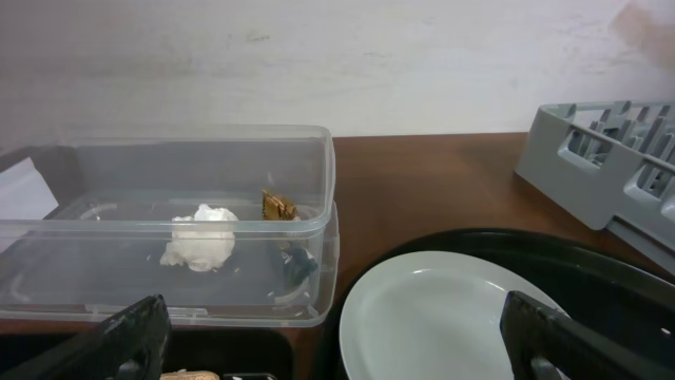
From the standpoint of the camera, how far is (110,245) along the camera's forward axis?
0.245 meters

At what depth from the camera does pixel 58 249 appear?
247 millimetres

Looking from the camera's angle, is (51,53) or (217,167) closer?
(217,167)

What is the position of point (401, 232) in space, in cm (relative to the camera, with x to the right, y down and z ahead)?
(7.3, 4.9, 40.0)

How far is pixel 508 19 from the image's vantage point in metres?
0.562

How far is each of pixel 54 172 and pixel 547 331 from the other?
47.3 cm

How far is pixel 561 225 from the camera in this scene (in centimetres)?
41.8

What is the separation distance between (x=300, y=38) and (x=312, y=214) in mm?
299

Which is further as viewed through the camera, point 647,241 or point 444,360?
point 647,241

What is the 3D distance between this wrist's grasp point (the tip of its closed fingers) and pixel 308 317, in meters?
0.207

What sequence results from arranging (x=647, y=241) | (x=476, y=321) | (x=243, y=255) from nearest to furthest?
(x=243, y=255) → (x=476, y=321) → (x=647, y=241)

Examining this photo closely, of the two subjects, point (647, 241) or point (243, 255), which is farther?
point (647, 241)

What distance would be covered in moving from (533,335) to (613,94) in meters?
0.783

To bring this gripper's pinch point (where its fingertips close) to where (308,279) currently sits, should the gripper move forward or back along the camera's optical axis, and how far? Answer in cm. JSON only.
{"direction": "forward", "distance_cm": 18.6}

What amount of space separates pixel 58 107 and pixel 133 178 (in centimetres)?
26.4

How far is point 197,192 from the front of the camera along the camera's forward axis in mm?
432

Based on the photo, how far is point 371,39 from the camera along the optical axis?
0.552 m

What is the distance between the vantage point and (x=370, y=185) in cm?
49.0

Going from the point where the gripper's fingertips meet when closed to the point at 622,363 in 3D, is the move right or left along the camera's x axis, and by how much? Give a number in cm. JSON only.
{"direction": "right", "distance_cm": 5.0}

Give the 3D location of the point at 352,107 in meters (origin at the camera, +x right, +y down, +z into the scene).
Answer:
(0.026, -0.148, 0.606)

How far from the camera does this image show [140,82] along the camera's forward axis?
0.543 meters

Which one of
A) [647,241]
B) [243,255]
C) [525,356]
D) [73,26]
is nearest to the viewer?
[525,356]

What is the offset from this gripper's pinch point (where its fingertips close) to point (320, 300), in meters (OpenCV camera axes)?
(-0.015, 0.062, 0.206)

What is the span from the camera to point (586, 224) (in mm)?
415

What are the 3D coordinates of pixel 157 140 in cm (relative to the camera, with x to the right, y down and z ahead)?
(-21.1, -5.8, 39.7)

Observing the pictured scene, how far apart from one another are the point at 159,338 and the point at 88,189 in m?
0.421

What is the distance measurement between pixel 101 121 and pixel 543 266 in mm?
671
